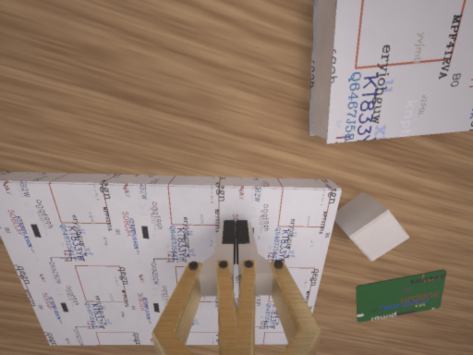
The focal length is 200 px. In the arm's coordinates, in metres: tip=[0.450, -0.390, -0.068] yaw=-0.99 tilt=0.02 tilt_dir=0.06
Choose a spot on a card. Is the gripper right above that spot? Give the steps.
Card: pixel (400, 296)
Going straight down, the gripper lands at: (235, 226)
Offset right in the image: about 0.166 m
Offset up in the image: about -0.099 m
Image right, in the arm's axes = (cos(yaw), sin(yaw)) = (cos(-0.99), sin(-0.99)) = (0.549, -0.836)
Image up, in the arm's axes = (-sin(yaw), cos(yaw)) = (0.836, 0.549)
Move = offset right * image right + offset up * image up = 0.166 * (0.549, -0.836) + (-0.099) * (0.836, 0.549) = (0.008, -0.193) m
Goal = tip + move = (0.450, -0.390) + (0.008, -0.193) = (0.458, -0.583) m
Length of the move = sqrt(0.008^2 + (-0.193)^2) = 0.193 m
Lined up (within 0.02 m)? 0.193 >= 0.02, so no
